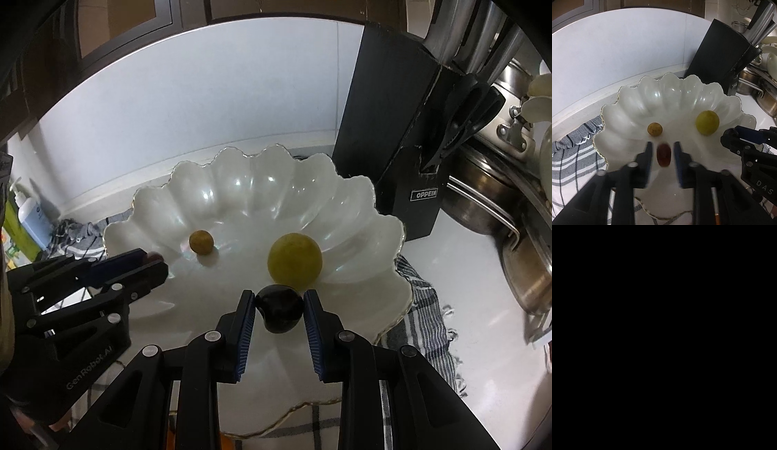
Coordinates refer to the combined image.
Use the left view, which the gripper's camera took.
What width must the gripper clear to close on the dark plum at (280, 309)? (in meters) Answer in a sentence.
The true width of the dark plum at (280, 309) is 0.025 m.
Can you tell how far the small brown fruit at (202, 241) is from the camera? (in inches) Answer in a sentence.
From the lens, the small brown fruit at (202, 241) is about 8.5 in away.
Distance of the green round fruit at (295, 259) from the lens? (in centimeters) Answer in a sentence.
Relative to the camera, the green round fruit at (295, 259) sits at a depth of 17.0 cm.
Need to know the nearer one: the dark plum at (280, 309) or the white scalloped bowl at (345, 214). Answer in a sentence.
Looking at the dark plum at (280, 309) and the white scalloped bowl at (345, 214), what sits nearer the lens is the dark plum.
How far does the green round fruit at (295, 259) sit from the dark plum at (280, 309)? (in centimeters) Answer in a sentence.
The Euclidean distance from the dark plum at (280, 309) to the green round fruit at (295, 259) measures 6.2 cm.
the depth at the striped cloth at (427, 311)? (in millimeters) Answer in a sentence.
The striped cloth at (427, 311) has a depth from the camera of 166 mm.
